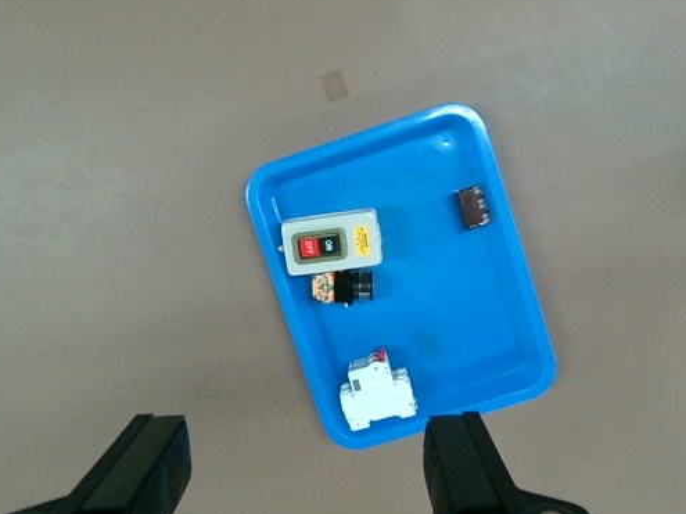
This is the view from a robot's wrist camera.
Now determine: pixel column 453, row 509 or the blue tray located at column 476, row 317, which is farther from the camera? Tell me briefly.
The blue tray located at column 476, row 317 is more distant.
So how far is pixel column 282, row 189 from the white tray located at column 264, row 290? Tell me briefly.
The camera can't see the white tray from here.
